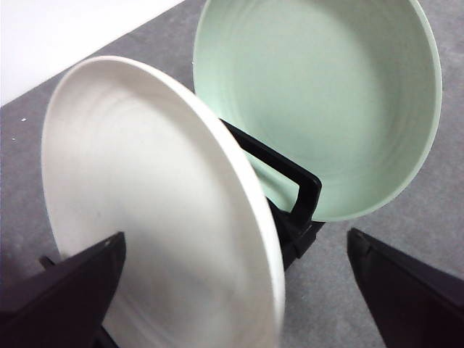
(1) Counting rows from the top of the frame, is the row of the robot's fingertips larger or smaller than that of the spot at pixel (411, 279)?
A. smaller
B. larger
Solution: A.
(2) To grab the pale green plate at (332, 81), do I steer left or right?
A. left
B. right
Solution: B.
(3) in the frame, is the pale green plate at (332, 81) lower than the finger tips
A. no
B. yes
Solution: A.
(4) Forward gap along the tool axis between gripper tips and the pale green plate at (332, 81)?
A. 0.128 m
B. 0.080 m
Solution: A.
